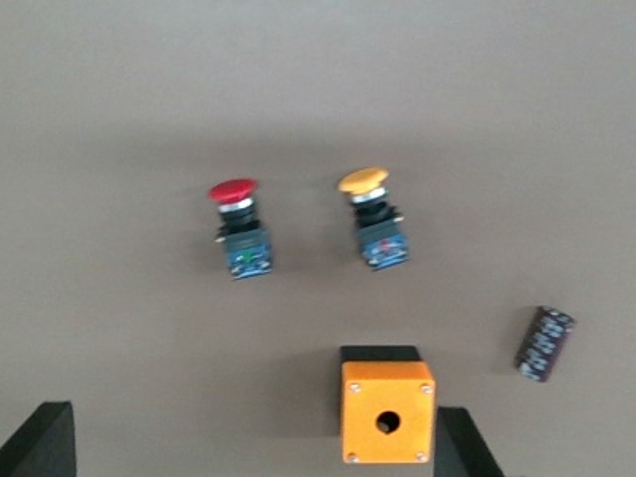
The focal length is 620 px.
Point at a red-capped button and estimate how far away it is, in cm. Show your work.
Position in the image: (231, 191)
Edges: (211, 198), (256, 183)
Apparent size = sqrt((256 - 211)^2 + (198 - 183)^2) = 47 px
Real size: about 3.9 cm
Distance = focal length * real size / apparent size = 620 * 3.9 / 47 = 51.4 cm
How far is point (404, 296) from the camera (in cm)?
55.0
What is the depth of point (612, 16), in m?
0.50
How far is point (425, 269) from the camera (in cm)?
54.4
